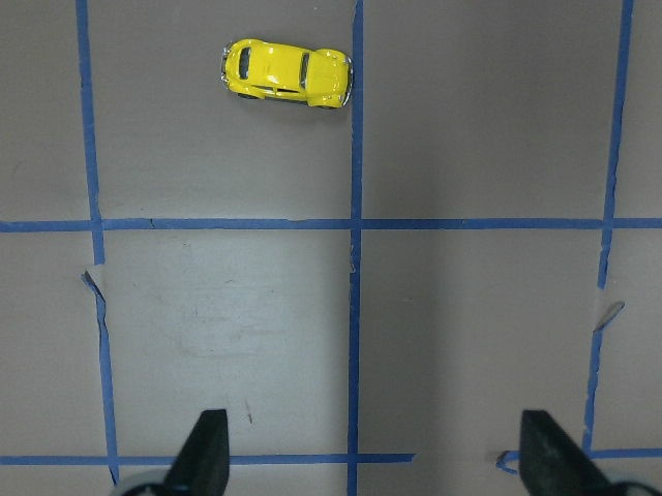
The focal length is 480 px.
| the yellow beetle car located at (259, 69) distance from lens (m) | 0.404 |
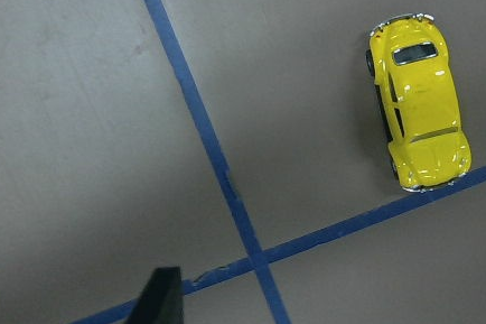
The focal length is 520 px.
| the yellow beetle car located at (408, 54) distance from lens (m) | 0.294 |
